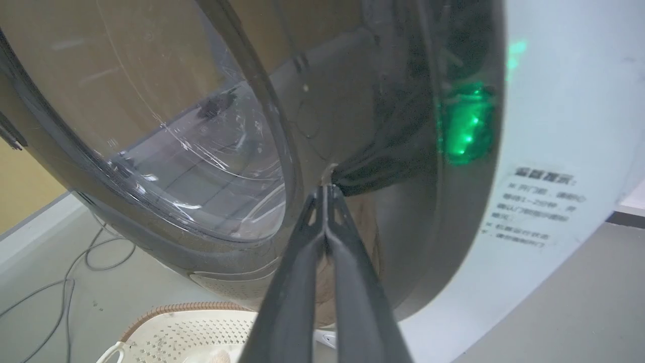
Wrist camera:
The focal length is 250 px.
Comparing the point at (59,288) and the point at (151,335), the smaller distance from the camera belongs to the point at (151,335).
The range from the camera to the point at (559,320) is 48.3 cm.
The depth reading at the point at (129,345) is 39.6 cm.
